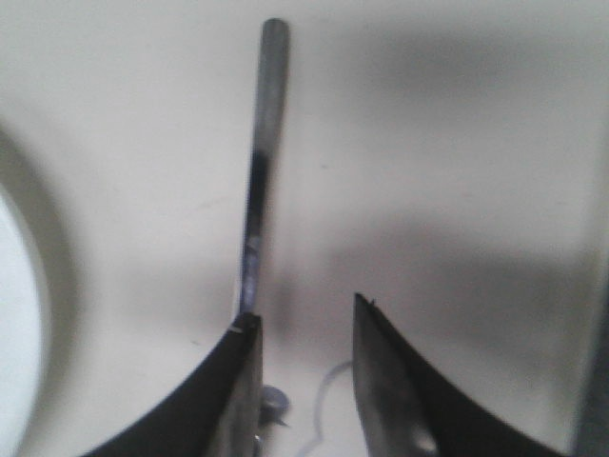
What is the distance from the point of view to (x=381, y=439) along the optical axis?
8.9 centimetres

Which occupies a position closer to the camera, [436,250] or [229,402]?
[229,402]

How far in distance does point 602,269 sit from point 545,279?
2.1cm

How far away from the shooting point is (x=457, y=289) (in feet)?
0.55

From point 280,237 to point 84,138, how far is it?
3.13 inches

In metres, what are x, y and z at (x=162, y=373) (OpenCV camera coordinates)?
(-0.051, 0.057, 0.173)

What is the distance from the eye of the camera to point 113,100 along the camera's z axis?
17.0cm

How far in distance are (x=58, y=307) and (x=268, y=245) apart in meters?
0.08

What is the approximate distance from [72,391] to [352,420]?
103 mm

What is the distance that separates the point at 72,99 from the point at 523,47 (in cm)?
16.1

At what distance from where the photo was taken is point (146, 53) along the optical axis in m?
0.17

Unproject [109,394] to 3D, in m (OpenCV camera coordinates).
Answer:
(-0.071, 0.065, 0.174)

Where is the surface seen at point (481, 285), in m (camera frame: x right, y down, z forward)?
(0.064, 0.024, 0.168)

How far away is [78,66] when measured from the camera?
0.17 meters

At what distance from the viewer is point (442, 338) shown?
0.17m

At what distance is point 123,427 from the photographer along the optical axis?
17.4 centimetres

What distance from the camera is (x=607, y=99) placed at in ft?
0.53

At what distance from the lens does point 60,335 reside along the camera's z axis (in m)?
0.17

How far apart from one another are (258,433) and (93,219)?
9.9 cm

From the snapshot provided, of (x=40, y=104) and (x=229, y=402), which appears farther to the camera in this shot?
(x=40, y=104)
